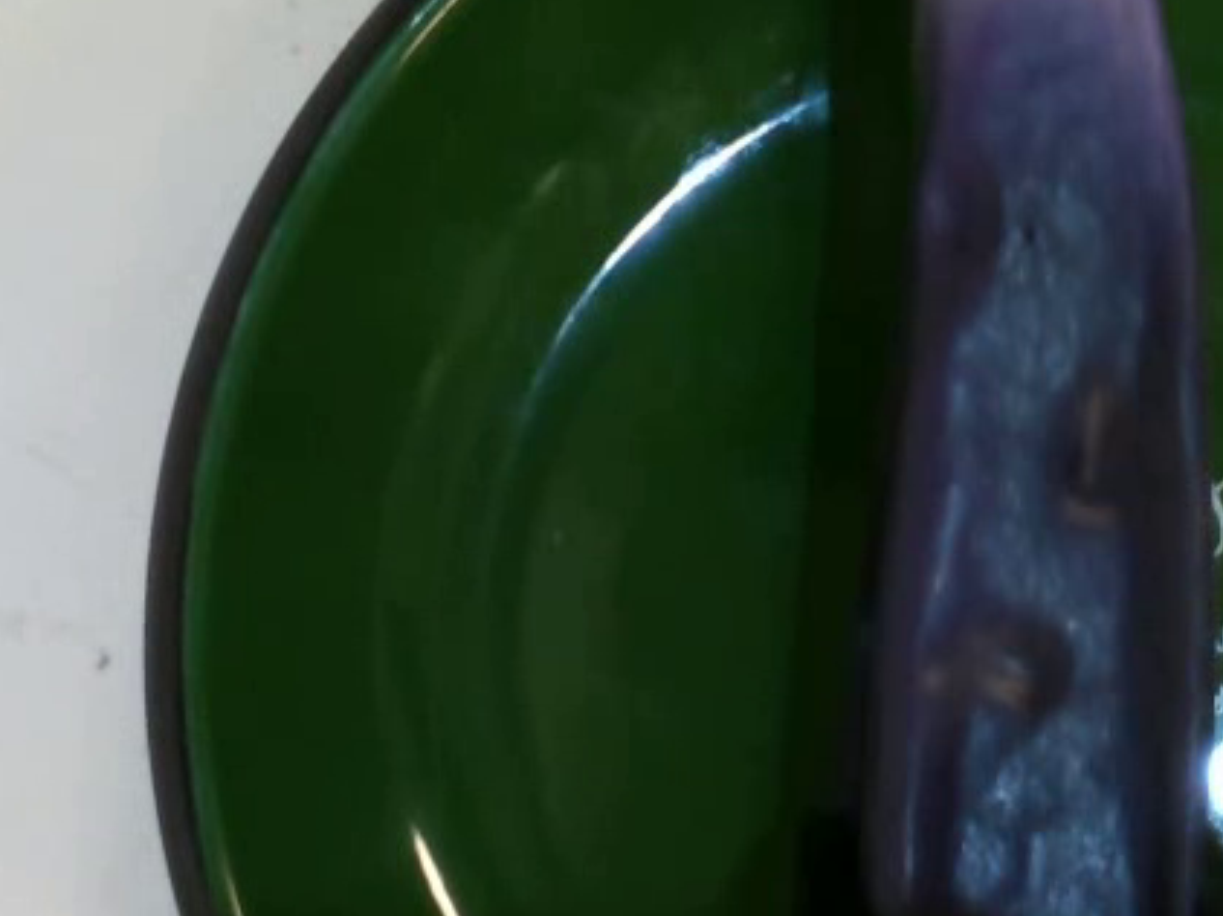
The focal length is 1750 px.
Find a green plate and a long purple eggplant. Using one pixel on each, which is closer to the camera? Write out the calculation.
Green plate: at (531, 601), depth ≈ 22.0 cm
Long purple eggplant: at (1044, 569), depth ≈ 15.6 cm
Compare the depths: 15.6 < 22.0
Closer: long purple eggplant
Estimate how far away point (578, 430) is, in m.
0.223
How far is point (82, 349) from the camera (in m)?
0.236
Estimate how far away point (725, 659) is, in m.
0.220
